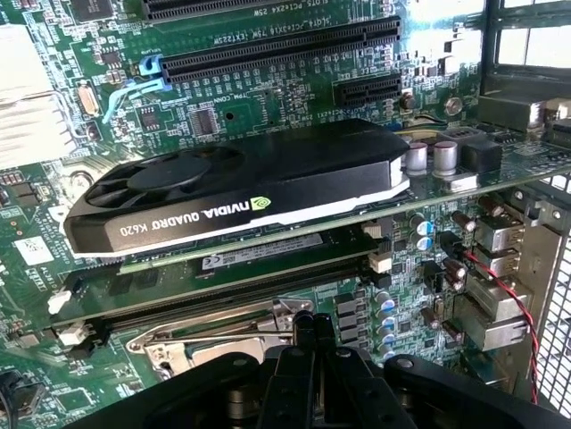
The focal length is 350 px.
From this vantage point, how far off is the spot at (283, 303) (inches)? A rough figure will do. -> Approx. 7 in.
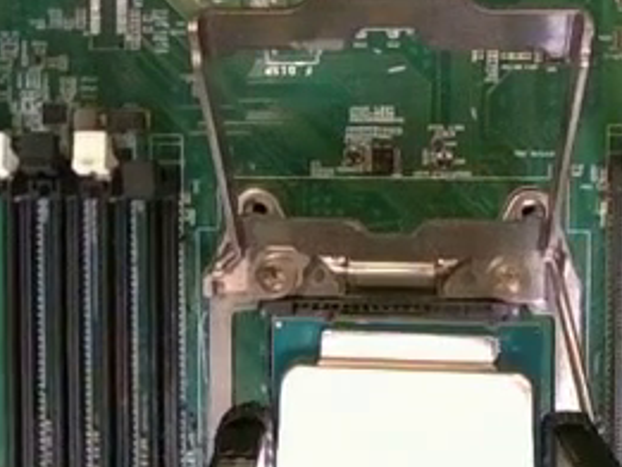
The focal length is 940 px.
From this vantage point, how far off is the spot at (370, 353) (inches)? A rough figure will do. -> Approx. 6 in.
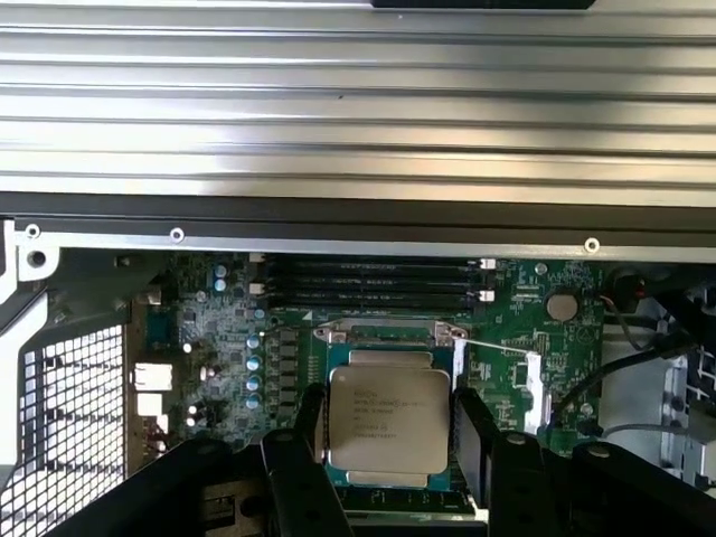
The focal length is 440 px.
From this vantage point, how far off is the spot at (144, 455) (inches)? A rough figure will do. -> Approx. 11 in.
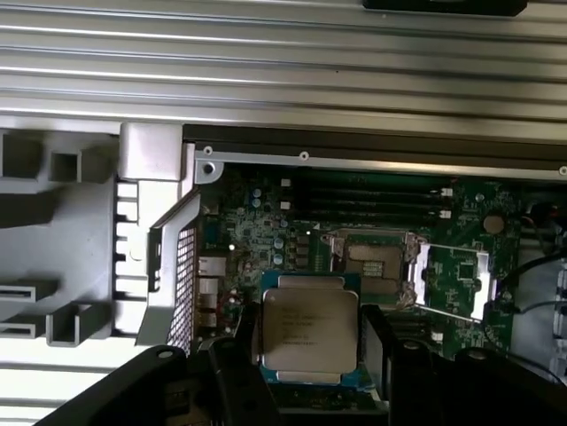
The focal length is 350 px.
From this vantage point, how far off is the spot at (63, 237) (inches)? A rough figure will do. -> Approx. 13 in.
